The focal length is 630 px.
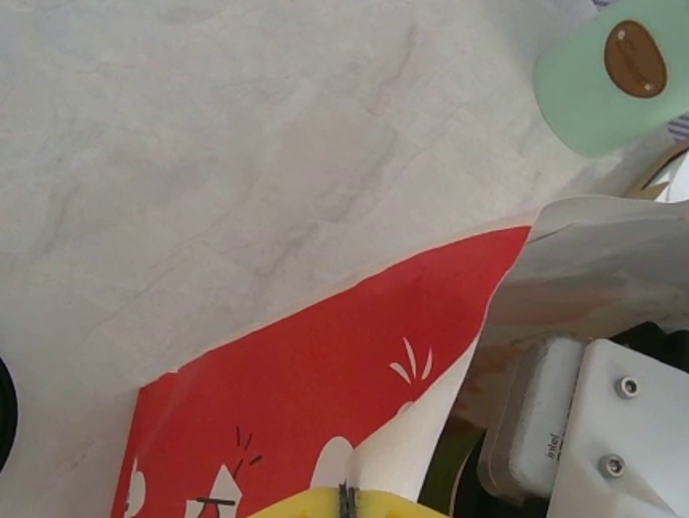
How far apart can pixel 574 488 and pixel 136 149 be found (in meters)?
0.290

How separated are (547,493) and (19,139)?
0.298m

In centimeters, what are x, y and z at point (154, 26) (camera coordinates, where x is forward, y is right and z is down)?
(37.4, -11.2, -13.6)

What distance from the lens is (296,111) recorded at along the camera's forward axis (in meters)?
0.406

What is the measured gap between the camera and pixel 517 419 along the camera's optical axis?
14.4cm

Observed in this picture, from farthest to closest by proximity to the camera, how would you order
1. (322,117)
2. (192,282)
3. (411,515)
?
(322,117) > (192,282) > (411,515)

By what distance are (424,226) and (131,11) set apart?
22.4cm

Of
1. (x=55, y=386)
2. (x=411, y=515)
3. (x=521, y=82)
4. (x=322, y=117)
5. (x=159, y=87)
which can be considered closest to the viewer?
(x=411, y=515)

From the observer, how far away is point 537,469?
0.137 meters

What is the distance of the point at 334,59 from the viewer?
0.434 metres

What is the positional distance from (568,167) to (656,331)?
14.63 inches

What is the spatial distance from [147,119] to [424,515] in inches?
12.64

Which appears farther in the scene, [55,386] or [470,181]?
[470,181]

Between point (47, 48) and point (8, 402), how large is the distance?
0.630ft

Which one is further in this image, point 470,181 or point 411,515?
point 470,181

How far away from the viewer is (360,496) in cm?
8.5

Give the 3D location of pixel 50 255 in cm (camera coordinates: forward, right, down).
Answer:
(30.9, -14.5, -0.2)

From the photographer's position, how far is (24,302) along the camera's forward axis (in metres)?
0.297

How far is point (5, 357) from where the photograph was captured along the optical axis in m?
0.287

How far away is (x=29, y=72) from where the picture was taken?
1.083 feet

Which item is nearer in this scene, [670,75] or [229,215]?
[229,215]

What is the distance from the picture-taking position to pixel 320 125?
1.353ft

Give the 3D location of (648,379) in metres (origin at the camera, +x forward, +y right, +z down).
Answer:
(0.146, 0.072, 0.029)
